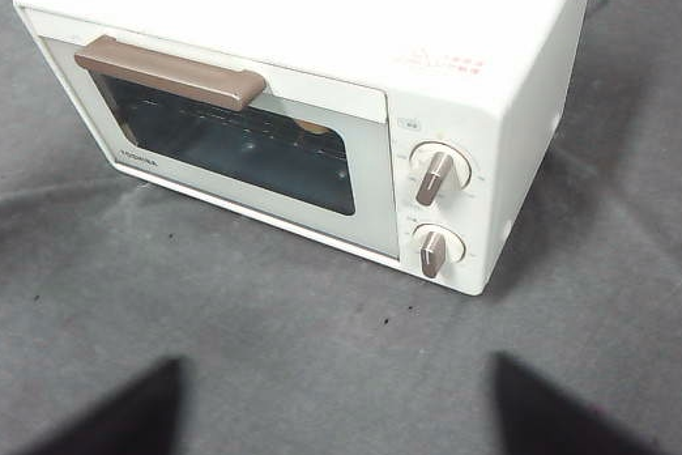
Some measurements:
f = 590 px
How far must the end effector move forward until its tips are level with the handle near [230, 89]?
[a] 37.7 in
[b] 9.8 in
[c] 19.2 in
b
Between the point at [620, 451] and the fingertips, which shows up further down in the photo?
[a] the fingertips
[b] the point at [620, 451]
b
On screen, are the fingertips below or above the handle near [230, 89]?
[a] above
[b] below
b
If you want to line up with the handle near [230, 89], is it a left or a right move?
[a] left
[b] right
a
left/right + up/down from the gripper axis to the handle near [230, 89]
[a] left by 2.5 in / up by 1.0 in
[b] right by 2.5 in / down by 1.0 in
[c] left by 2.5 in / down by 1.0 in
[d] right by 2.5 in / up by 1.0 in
a
